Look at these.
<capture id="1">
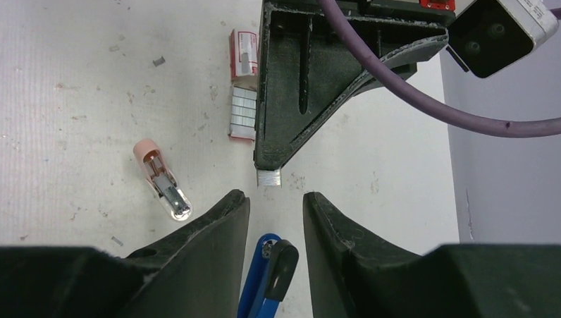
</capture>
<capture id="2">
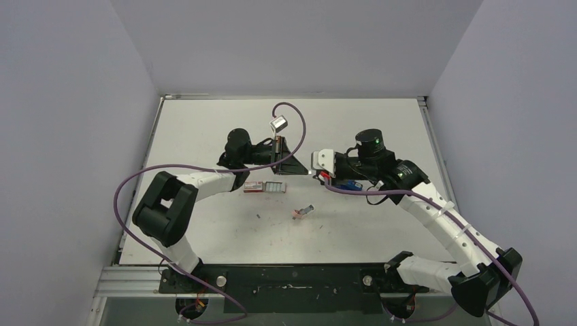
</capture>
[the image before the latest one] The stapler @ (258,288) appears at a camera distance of thirty-eight centimetres.
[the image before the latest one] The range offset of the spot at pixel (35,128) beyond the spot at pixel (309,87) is fifteen centimetres.
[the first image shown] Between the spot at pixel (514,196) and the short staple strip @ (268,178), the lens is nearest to the short staple strip @ (268,178).
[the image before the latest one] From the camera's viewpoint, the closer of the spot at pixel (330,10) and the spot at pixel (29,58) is the spot at pixel (330,10).
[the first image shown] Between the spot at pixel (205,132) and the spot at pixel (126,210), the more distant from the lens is the spot at pixel (205,132).
